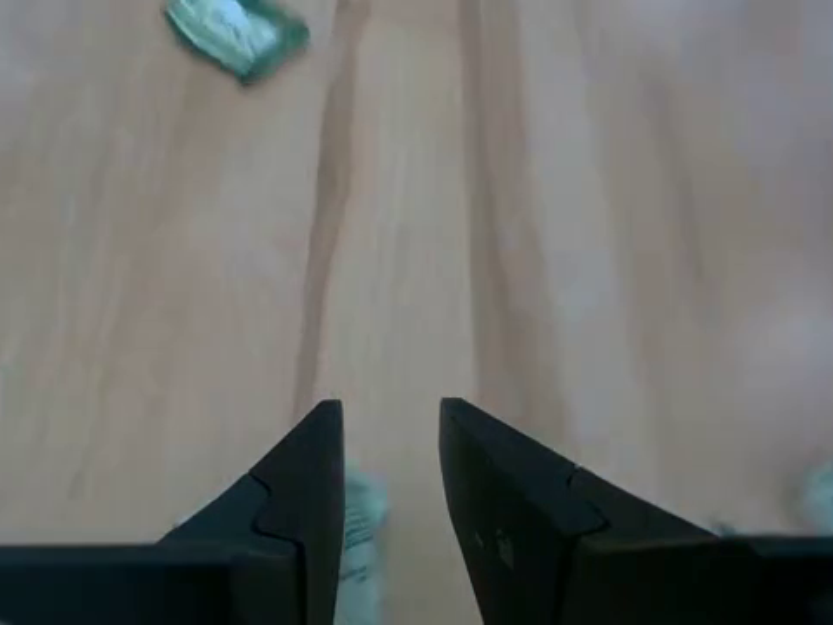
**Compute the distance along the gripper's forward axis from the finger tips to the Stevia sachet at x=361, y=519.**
about 1.0 cm

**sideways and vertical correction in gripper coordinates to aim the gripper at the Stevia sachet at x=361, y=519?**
left 0.4 cm, then down 3.3 cm

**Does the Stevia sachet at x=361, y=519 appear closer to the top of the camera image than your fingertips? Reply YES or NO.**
NO

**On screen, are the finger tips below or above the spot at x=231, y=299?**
below

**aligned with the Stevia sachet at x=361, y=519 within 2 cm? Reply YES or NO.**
NO

